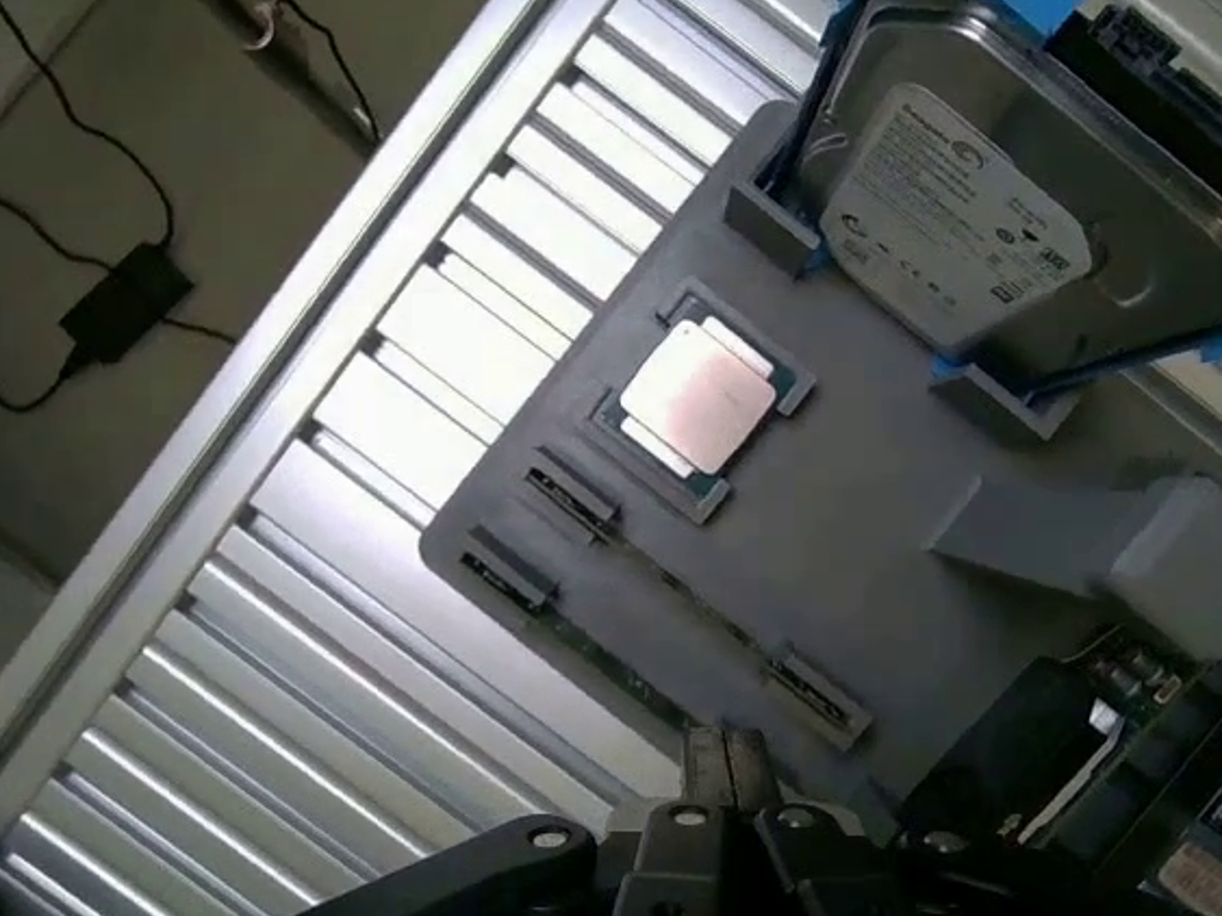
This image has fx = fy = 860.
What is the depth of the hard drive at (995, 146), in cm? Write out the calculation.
Actual size ≈ 9.9 cm
Edge pixels: (855, 30), (1212, 327)
Size in the image = √((1212 - 855)² + (327 - 30)²) = 464 px
Distance from the camera = focal length · actual size / size in the image = 860 · 9.9 / 464 = 18.3 cm
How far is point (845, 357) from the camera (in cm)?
30.0
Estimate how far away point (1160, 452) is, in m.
0.30
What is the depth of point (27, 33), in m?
1.11
